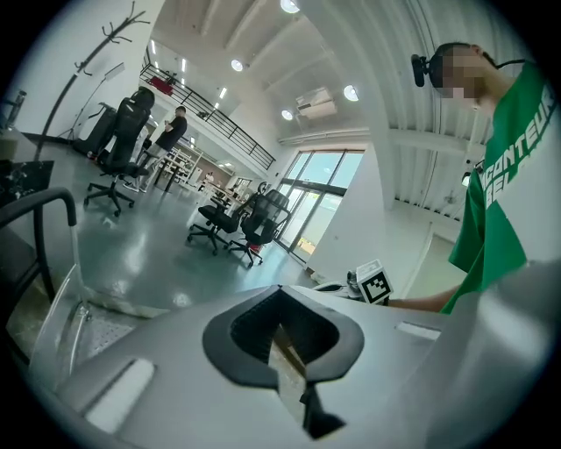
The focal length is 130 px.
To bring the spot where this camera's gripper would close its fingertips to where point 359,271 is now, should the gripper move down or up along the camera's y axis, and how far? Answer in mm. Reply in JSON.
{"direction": "down", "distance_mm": 63}

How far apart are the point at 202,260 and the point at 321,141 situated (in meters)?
5.689

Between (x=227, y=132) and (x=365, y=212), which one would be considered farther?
(x=227, y=132)

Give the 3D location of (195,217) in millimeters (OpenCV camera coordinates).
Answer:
(-1527, -103, 2151)

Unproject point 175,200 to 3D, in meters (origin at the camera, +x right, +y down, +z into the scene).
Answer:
(-2.121, -0.479, 2.268)

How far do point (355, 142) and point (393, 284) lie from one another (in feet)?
13.824

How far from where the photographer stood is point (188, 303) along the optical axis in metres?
0.672

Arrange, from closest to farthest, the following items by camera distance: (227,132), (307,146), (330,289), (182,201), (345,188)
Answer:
(330,289) → (182,201) → (345,188) → (227,132) → (307,146)

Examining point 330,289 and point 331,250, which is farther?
point 331,250

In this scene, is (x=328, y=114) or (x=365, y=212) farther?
(x=328, y=114)

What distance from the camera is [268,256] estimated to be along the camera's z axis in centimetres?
270.9

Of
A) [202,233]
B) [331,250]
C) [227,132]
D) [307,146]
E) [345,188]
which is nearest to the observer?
[202,233]

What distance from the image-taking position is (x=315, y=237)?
4005mm

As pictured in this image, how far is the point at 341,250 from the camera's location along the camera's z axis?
116.81 inches

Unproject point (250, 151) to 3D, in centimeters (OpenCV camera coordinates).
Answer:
(-130.8, -332.9, 549.4)

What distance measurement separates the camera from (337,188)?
400.3cm

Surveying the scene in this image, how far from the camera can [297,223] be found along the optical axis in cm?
466.2

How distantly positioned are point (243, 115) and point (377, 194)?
5.936 meters

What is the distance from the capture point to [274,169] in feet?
20.896

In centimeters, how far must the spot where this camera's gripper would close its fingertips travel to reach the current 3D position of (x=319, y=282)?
312.3

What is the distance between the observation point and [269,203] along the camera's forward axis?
1.625 m

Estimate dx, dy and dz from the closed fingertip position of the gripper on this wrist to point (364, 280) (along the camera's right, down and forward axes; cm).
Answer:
(16.7, 6.3, 11.8)

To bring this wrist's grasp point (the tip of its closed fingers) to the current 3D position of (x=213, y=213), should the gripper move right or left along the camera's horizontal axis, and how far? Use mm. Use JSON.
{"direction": "left", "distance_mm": 785}

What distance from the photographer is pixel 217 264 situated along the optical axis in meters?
1.337

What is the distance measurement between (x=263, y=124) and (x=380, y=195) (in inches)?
227.69

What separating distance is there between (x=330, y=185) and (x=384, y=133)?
10.408 ft

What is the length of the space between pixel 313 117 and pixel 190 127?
4.526m
